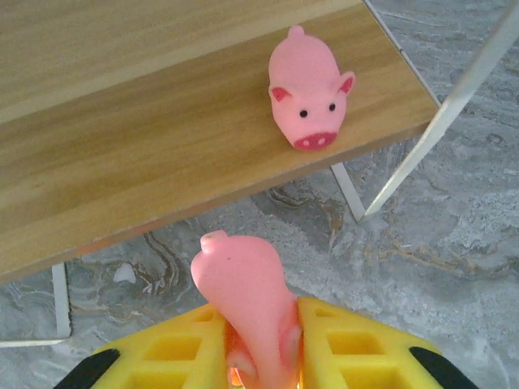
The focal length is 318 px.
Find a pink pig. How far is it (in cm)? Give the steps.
Pixel: (239, 284)
Endpoints: (227, 320), (292, 293)
Apparent span = √((292 - 227)² + (320 - 293)²) = 70 px
Actual span ≈ 1.8 cm
Depth = focal length × actual span / apparent span = 318 × 1.8 / 70 = 8.2 cm
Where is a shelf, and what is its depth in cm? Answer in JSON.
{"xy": [122, 162], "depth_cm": 14.4}
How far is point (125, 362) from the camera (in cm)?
6.0
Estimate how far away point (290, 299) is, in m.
0.082
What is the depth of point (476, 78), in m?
0.108
